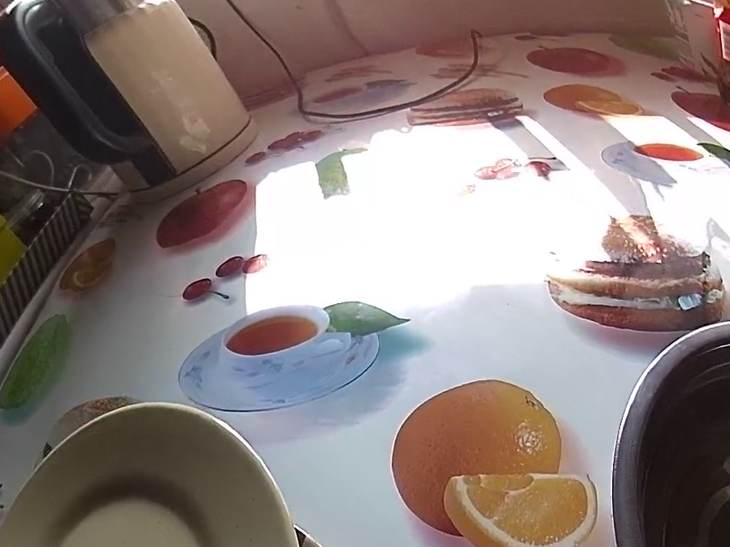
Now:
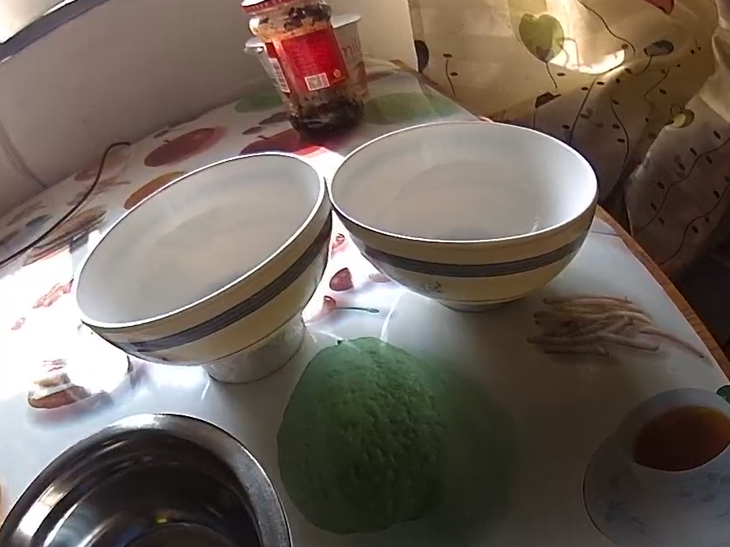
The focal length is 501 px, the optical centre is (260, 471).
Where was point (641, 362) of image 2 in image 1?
out of view
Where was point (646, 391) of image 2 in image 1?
out of view
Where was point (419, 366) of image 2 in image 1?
out of view
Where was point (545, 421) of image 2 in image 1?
out of view
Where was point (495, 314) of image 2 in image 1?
out of view
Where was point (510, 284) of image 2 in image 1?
out of view
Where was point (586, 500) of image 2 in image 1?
out of view
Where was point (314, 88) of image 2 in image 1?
out of view
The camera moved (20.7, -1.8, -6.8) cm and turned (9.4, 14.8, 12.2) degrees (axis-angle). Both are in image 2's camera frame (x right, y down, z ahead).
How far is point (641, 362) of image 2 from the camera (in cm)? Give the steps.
In image 1: out of view, so can't triangulate
Estimated depth ~ 15.6 cm
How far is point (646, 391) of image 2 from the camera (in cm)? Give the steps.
In image 1: out of view, so can't triangulate
Estimated depth ~ 15.1 cm
